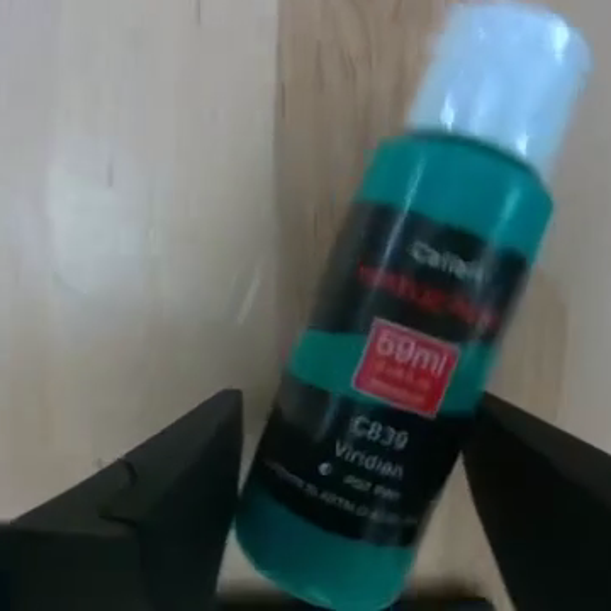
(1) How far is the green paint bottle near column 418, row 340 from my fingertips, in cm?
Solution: My estimate: 3.3 cm.
